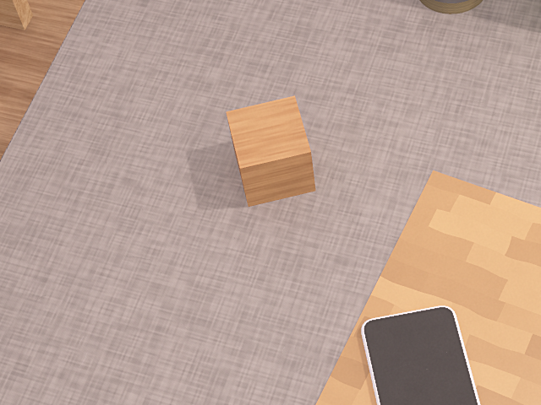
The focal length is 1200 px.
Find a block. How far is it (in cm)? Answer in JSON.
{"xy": [271, 151], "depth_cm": 97.2}
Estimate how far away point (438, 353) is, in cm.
91.7
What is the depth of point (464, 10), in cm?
110.3
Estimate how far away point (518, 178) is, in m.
1.005
